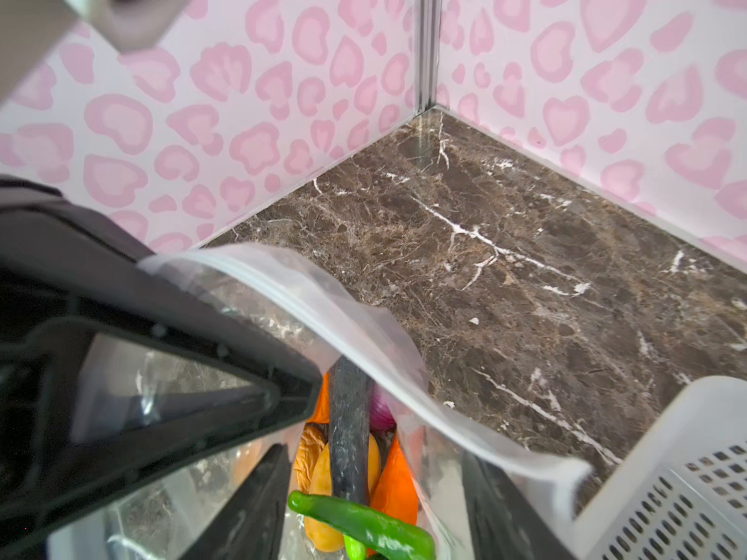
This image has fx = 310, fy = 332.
Query: Exercise: find the lateral displacement from the fingertips to the green pepper located at (x=392, y=537). In metres, please. Number only. Positive means left.
Result: -0.014
Query: How far is the green pepper located at (x=392, y=537) in front of your fingers, counting only the gripper's forward direction, in metres? Number only.
Result: 0.046
Query: The gripper tips — how far from the white perforated basket located at (x=735, y=493), in metres? Number only.
Result: 0.329
